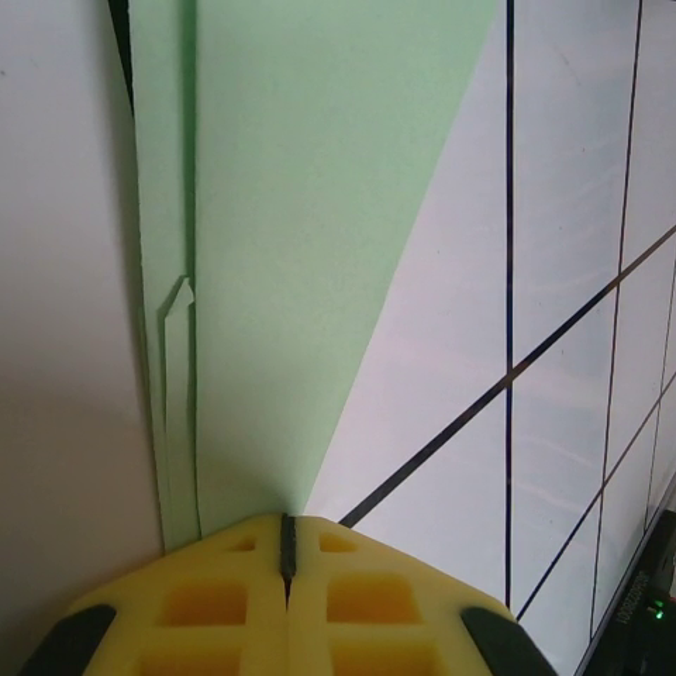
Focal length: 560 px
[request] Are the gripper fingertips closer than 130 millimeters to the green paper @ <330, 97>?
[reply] Yep
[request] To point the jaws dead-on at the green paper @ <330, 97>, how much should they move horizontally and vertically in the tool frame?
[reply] Right by 6 millimeters, up by 68 millimeters
